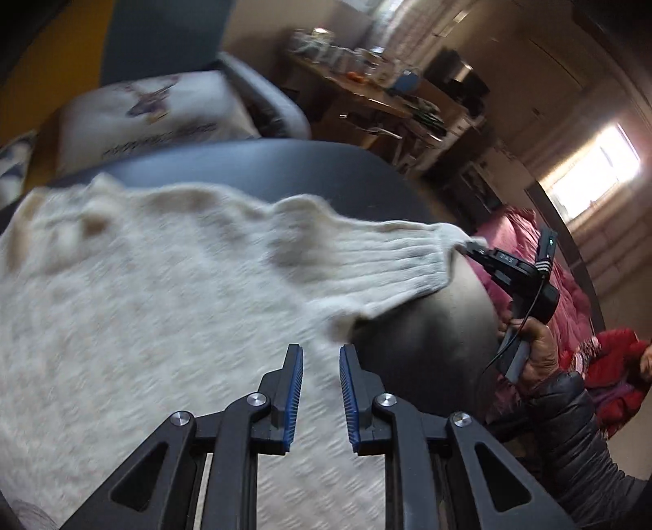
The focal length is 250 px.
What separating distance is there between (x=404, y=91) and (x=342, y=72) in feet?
2.675

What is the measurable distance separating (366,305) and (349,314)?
3.1 centimetres

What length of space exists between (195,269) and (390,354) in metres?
0.206

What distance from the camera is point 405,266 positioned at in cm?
32.5

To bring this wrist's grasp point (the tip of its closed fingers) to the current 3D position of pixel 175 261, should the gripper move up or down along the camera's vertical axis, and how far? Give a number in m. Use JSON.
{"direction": "up", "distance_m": 0.056}

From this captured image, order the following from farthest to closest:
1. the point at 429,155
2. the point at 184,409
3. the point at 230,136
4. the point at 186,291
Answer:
1. the point at 429,155
2. the point at 230,136
3. the point at 186,291
4. the point at 184,409

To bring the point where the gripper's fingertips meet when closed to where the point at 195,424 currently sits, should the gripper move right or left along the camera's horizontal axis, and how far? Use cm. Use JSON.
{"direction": "left", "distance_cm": 4.0}

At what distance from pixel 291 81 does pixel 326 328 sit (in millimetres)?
1297

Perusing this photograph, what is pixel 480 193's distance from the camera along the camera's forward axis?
202.2 cm

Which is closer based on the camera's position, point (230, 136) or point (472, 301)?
point (472, 301)

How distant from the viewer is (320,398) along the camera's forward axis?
18.2 cm

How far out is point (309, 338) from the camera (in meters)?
0.207

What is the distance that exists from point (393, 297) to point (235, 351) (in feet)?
0.610

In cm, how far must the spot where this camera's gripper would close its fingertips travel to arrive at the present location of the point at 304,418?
7.5

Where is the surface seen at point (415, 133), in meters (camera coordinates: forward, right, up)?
(1.263, 0.583, 0.951)

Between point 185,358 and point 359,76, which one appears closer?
point 185,358

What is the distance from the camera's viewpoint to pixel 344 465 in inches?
6.33

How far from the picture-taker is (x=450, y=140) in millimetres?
1671

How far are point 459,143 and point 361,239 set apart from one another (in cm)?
262.7

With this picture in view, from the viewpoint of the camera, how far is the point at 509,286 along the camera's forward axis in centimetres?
29.2

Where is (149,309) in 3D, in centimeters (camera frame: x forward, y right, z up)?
(15.7, -13.0, -1.7)

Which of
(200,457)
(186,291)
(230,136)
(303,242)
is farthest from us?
(230,136)

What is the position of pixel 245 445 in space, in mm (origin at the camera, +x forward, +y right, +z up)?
(57, -21, -44)

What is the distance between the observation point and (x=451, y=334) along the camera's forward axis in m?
0.320

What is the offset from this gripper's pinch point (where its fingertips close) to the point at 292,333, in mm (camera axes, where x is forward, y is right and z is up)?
(73, -23, -3)

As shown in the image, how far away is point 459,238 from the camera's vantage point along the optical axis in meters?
0.406

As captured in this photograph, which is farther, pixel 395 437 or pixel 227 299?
pixel 227 299
